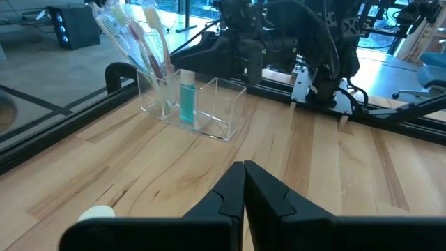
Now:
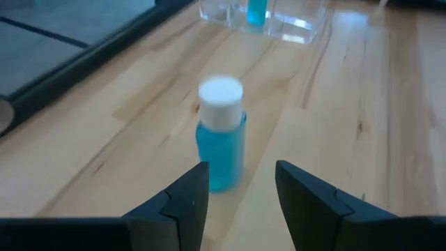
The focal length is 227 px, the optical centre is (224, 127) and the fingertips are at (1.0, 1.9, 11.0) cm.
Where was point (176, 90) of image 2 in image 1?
[100, 184]
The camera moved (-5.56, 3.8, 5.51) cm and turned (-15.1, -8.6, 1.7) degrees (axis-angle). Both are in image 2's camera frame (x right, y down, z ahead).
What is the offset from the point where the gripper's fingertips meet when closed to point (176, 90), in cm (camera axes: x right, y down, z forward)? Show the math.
Same point in image 1: (100, 184)
Lens distortion: small
With the camera's turn undone = (100, 184) rotated by (15.1, 8.6, -1.7) degrees = (145, 124)
Disparity in y = 124 - 90 = 34 px
Pixels from centre = 124 - 127 = -3 px
Depth = (focal length * move down - pixels from centre * move ahead) / disparity = (227 * 3.8 - (-3) * 5.51) / 34 = (862.6 - (-16.53)) / 34 = 879.13 / 34 = 25.9 cm
Right of the camera = (x - centre x) * depth / focal length = (176 - 224) * 25.9 / 227 = -5.5 cm
Down from the camera = (y - centre y) * depth / focal length = (90 - 127) * 25.9 / 227 = -4.2 cm
From the fingertips = (right, down, depth) - fingertips = (-5.5, -4.2, 25.9) - (1.0, 1.9, 11.0) = (-6.5, -6.1, 14.9) cm
Would the fingertips close on that exact spot? no
